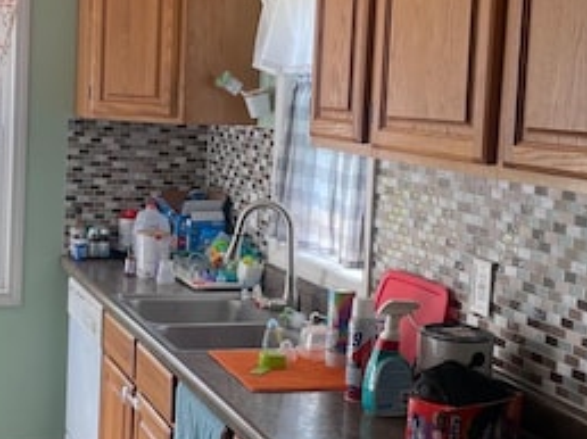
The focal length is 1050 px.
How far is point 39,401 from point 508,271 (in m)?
2.51

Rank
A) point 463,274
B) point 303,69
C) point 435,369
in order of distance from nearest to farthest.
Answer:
1. point 435,369
2. point 463,274
3. point 303,69

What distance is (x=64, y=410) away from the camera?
4.33 meters

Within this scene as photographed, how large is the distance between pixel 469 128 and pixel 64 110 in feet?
8.21

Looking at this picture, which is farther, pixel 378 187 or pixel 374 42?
pixel 378 187

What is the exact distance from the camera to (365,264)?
119 inches

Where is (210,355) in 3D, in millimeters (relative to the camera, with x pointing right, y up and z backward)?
(-218, -355, -2739)

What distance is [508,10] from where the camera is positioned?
196 cm

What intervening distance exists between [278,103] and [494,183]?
133cm

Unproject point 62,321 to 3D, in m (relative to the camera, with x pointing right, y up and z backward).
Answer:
(-0.96, -0.43, -4.30)

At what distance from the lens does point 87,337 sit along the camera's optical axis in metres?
3.81

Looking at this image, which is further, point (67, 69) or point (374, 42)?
point (67, 69)

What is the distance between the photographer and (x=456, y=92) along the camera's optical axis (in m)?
2.10

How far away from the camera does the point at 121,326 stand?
3275mm

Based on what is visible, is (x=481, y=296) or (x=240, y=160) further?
(x=240, y=160)

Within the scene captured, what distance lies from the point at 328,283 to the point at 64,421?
1.62 meters

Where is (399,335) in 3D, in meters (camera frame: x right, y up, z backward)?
(0.25, -0.28, -2.58)

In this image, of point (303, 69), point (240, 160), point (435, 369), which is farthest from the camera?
point (240, 160)

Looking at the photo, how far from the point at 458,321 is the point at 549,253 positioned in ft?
1.24

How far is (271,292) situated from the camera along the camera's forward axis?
11.9ft

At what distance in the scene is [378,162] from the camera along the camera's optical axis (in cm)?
296

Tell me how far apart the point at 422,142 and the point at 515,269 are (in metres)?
0.38

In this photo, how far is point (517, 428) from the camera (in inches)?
87.2
